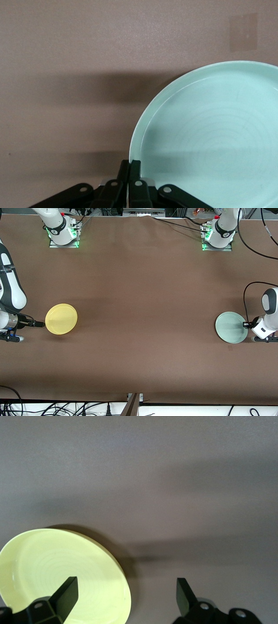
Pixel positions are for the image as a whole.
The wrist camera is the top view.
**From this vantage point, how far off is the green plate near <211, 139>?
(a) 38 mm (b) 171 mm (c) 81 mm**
b

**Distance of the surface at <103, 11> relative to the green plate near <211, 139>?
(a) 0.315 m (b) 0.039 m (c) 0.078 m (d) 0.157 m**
d

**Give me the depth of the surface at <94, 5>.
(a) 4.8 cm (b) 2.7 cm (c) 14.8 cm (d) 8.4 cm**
c

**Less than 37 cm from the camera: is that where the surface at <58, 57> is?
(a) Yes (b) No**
a

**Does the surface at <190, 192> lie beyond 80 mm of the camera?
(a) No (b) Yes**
b

